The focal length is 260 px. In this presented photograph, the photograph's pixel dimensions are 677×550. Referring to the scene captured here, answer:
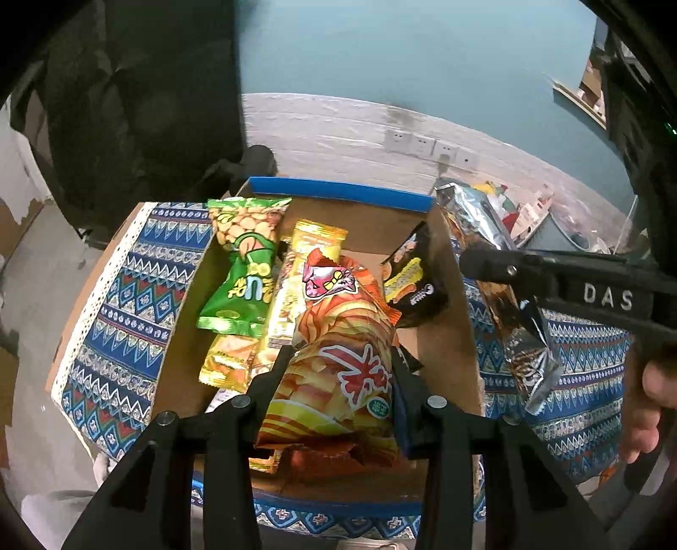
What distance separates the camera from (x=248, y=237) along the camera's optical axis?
0.204 m

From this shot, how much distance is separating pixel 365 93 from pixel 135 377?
88.7cm

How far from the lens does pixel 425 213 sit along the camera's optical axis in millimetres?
291

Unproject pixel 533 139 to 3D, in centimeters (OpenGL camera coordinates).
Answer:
(69.6, 51.3, -60.8)

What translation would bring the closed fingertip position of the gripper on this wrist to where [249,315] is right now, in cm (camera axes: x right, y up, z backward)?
(-7.1, 1.0, -7.2)

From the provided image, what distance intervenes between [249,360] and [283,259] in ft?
0.284

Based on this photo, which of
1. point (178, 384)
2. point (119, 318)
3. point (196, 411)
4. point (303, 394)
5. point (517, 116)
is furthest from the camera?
point (517, 116)

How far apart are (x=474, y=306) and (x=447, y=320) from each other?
0.436ft

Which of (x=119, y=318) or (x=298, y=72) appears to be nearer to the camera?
(x=119, y=318)

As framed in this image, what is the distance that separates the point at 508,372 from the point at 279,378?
12.93 inches

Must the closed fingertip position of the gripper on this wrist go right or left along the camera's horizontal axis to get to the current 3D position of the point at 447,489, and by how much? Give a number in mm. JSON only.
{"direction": "right", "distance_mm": 26}

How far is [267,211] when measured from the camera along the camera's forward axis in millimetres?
226

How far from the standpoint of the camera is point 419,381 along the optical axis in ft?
0.295

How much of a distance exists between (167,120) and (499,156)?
101.9 cm

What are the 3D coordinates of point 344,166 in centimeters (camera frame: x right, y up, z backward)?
(2.9, 43.5, -88.4)

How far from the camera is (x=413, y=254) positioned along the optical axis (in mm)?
274

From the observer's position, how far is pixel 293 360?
3.61 inches

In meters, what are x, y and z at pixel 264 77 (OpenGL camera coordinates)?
(-0.233, 0.670, -0.616)

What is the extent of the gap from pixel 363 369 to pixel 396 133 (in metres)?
0.868

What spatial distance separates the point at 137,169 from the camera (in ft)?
1.328

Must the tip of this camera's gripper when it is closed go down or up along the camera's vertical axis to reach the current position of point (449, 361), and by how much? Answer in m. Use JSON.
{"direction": "down", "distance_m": 0.031}

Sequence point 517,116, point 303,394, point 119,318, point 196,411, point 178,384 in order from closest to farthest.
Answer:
point 303,394, point 178,384, point 196,411, point 119,318, point 517,116

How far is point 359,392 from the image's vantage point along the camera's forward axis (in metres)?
0.081

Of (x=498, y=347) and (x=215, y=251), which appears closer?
(x=215, y=251)

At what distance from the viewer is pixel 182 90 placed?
402mm

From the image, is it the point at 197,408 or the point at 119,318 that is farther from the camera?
the point at 119,318

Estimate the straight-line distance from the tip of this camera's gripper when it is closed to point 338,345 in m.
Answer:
0.042
